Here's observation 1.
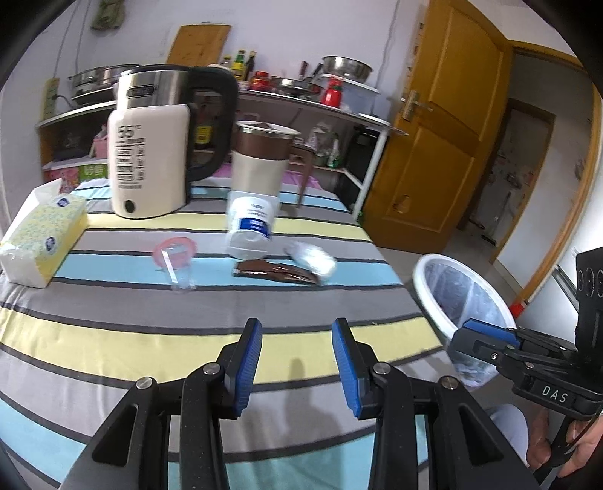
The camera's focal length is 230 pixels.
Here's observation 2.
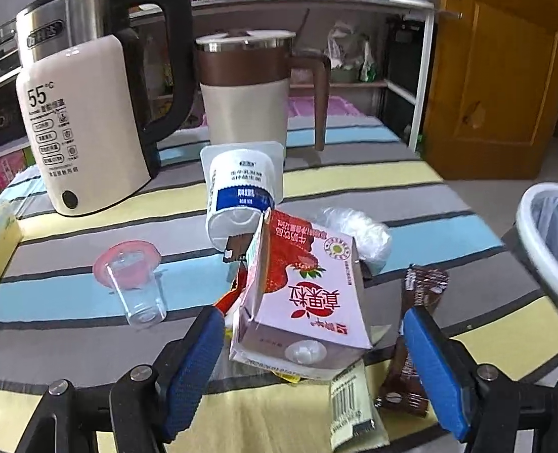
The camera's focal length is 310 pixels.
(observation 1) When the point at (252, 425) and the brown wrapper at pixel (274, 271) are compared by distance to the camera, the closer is the point at (252, 425).
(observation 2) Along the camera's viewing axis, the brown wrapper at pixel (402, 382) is 12.9 centimeters out.
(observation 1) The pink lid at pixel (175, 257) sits 19.8 centimeters from the camera.
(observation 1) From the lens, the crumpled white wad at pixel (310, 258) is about 25.4 centimeters away.
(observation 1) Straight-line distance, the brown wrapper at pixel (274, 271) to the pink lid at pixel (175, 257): 10.3 centimeters.
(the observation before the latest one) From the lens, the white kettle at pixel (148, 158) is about 23.2 centimeters away.
